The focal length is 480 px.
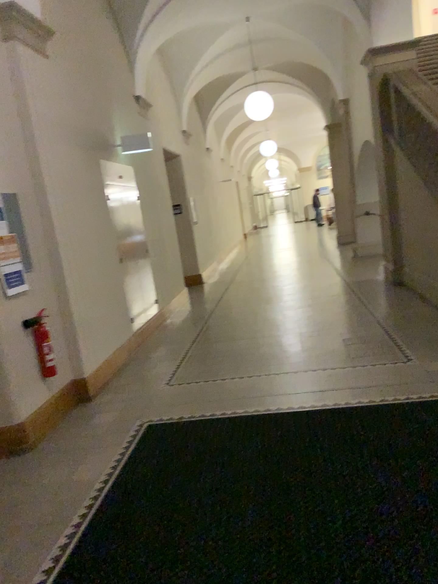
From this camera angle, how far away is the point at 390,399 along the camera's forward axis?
333 centimetres

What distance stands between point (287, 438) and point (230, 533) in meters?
0.91

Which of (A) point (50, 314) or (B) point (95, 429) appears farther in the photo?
(A) point (50, 314)

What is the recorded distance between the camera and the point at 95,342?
183 inches

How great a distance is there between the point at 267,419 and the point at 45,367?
173 cm

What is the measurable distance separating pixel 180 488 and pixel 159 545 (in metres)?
0.45

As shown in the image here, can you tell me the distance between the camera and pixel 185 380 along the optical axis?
431cm

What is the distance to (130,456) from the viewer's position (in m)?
3.06

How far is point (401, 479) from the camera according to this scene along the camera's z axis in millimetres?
2414

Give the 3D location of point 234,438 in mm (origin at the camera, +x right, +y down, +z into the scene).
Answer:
(110, 981, 3113)

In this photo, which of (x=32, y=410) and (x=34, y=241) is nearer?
(x=32, y=410)

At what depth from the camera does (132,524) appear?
2363mm

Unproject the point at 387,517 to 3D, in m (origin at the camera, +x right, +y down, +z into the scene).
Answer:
(0.76, 1.03, 2.15)

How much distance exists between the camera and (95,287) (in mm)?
4824

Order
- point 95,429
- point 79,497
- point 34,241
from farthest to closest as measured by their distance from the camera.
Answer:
point 34,241 → point 95,429 → point 79,497

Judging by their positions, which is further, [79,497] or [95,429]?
[95,429]

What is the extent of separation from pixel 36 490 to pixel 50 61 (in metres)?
3.57

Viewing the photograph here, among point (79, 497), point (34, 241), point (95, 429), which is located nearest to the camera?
point (79, 497)

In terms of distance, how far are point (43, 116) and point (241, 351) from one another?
2.84 metres

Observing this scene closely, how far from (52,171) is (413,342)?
11.6 feet

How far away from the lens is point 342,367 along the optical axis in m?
4.07

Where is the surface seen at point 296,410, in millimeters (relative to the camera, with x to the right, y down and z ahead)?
(550, 874, 3381)

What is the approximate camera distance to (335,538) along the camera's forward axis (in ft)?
6.78
